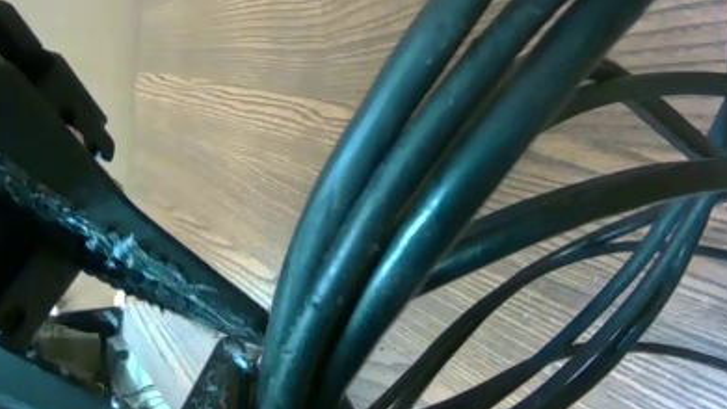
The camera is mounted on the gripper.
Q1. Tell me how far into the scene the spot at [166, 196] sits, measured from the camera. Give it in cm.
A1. approx. 77.8 cm

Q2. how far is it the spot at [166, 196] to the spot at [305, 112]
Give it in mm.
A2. approx. 350 mm

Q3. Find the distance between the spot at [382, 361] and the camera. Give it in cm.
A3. approx. 43.5 cm

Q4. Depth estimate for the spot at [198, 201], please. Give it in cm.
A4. approx. 69.2 cm

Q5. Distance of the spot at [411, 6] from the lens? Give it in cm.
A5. approx. 40.0 cm

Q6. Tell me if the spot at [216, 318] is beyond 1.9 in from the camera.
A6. yep

